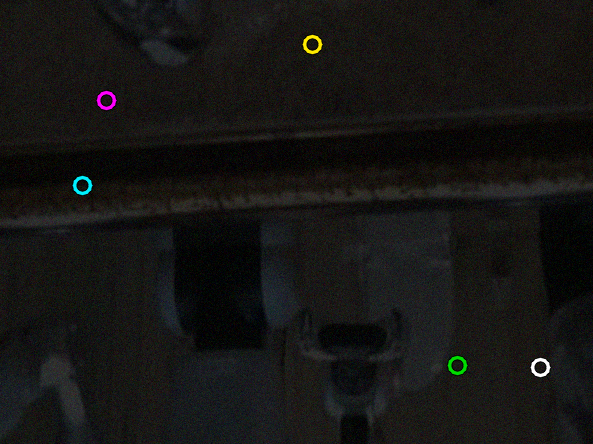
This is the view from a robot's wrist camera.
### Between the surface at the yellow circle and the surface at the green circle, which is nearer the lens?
The surface at the yellow circle.

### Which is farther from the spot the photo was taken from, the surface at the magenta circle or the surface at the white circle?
The surface at the white circle.

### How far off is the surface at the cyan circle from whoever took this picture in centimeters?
44.9 cm.

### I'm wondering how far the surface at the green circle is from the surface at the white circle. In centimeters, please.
31.6 cm.

